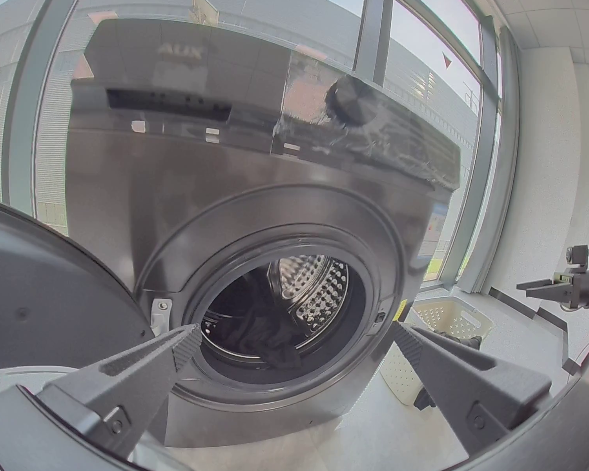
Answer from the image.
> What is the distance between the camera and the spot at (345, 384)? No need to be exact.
17 inches
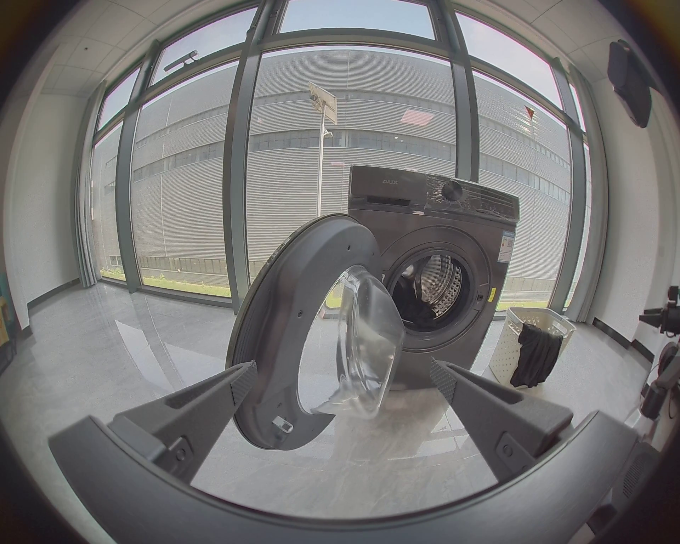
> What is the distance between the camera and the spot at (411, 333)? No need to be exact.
24 inches
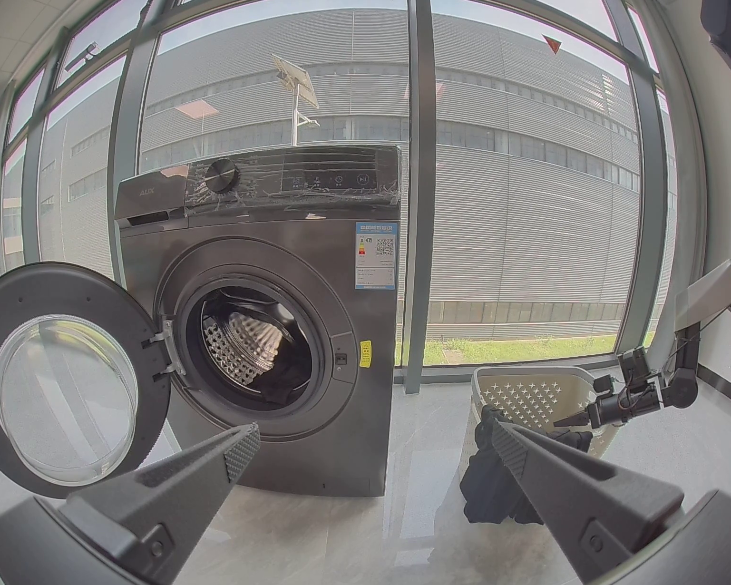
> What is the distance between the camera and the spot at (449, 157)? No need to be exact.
36 inches
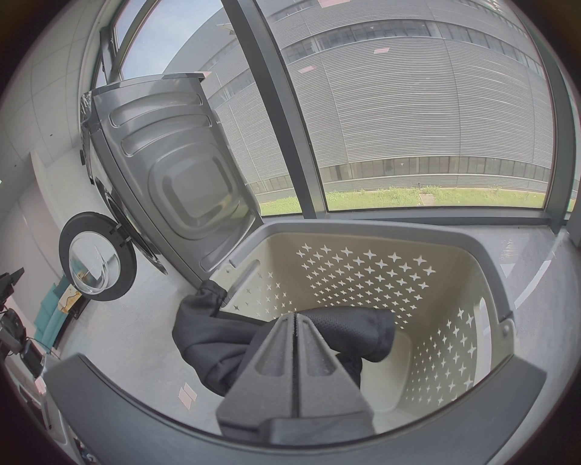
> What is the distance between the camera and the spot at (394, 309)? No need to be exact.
11 inches
